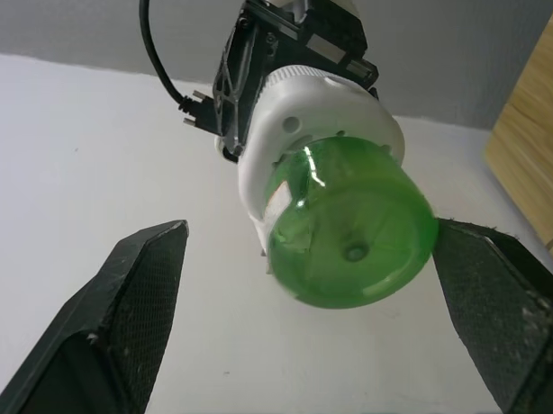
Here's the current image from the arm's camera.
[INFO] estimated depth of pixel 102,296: 0.06 m
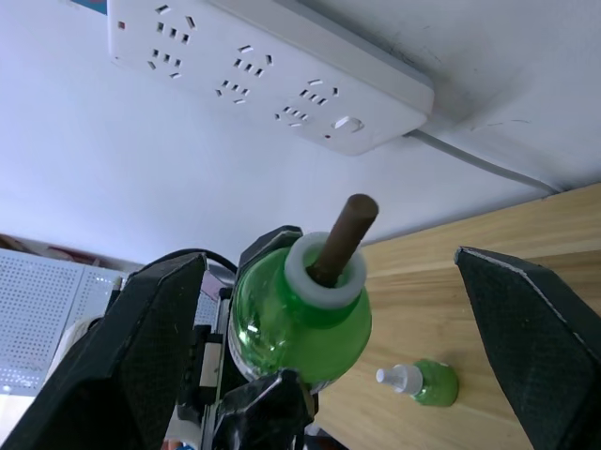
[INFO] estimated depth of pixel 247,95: 0.21 m
